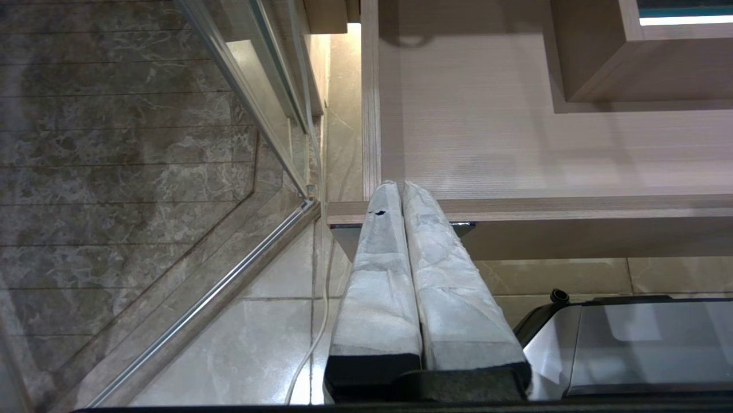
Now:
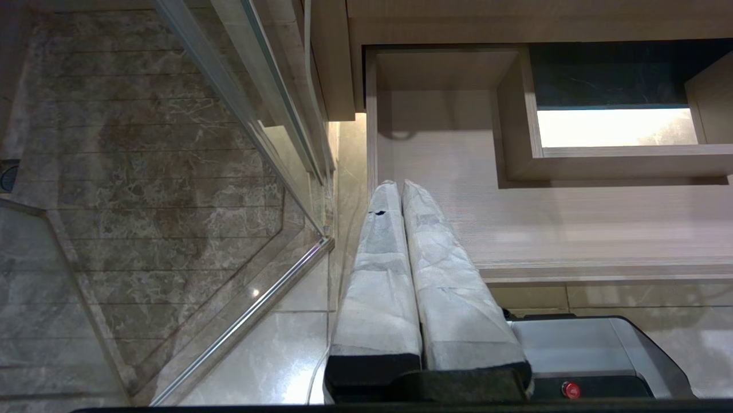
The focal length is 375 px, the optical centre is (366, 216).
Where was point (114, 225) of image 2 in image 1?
[35, 188]
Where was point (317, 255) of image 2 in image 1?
[298, 223]
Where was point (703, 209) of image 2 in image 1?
out of view
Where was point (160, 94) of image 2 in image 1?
[102, 26]
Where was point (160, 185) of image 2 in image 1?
[97, 137]
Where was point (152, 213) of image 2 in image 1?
[86, 172]
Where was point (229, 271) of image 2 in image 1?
[183, 245]
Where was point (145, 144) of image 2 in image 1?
[82, 86]
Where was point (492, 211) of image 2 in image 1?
[545, 145]
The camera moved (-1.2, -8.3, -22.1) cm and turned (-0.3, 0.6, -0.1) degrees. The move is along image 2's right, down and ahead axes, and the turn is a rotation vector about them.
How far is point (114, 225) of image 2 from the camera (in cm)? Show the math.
Same point in image 1: (35, 188)
Lens distortion: small
Corrected for the turn = (35, 188) rotated by (0.3, -0.6, 0.1) degrees = (28, 185)
Disparity in x = 28 − 114 = -86 px
Pixels from centre = 28 − 366 = -338 px
Depth = (focal length × move right − pixels from centre × move ahead) ÷ disparity = (375 × (-1.2) − (-338) × (-22.1)) ÷ (-86) = (-450 − 7469.8) ÷ (-86) = -7919.8 ÷ (-86) = 92.1 cm
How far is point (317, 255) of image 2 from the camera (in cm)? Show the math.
Same point in image 1: (298, 223)
Lens distortion: small
Corrected for the turn = (298, 223) rotated by (0.3, -0.6, 0.1) degrees = (294, 221)
Disparity in y = 221 − 255 = -34 px
Pixels from centre = 221 − 216 = 5 px
Depth = (focal length × move down − pixels from centre × move ahead) ÷ disparity = (375 × (-8.3) − 5 × (-22.1)) ÷ (-34) = (-3112.5 − (-110.5)) ÷ (-34) = -3002 ÷ (-34) = 88.3 cm
